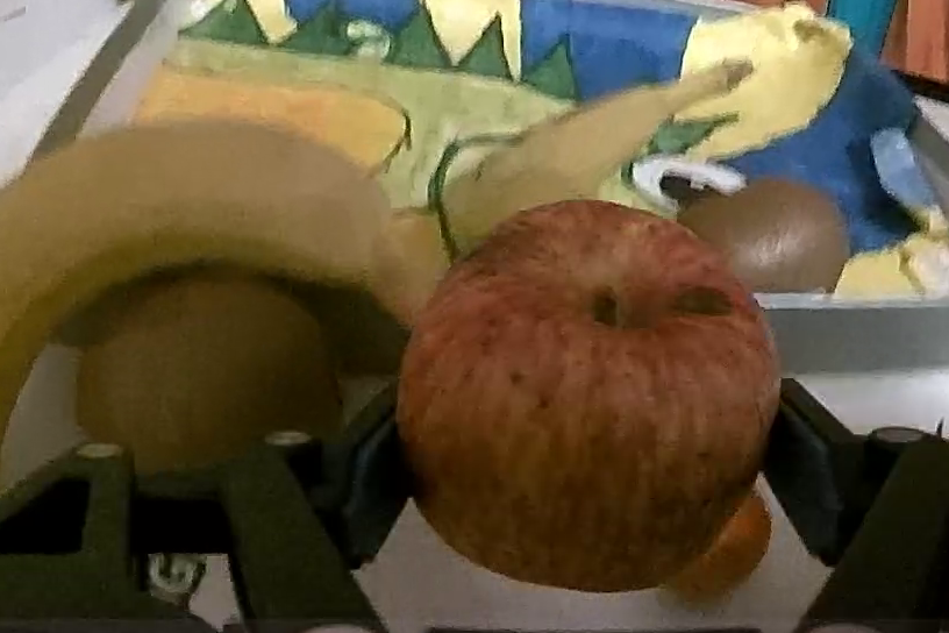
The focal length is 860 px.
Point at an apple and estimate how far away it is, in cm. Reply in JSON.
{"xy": [586, 386], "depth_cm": 11.2}
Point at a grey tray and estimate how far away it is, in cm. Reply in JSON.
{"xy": [819, 334], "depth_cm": 25.7}
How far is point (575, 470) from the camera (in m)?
0.110
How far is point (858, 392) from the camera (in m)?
0.275
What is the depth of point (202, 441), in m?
0.167
